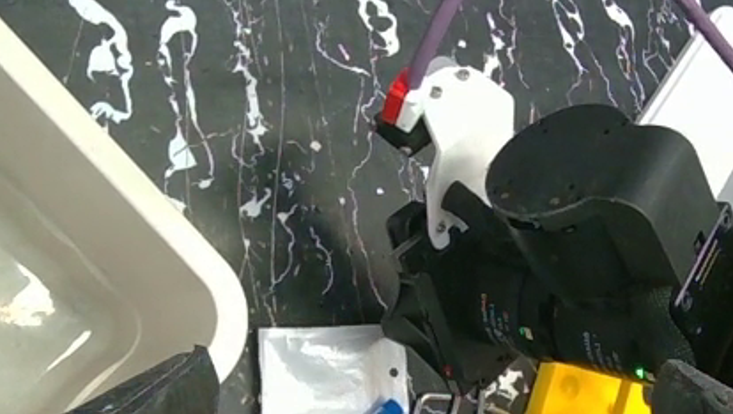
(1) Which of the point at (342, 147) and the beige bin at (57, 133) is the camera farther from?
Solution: The point at (342, 147).
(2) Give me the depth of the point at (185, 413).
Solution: 0.132 m.
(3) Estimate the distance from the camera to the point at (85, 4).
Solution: 0.426 m.
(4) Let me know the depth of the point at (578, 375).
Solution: 0.510 m.
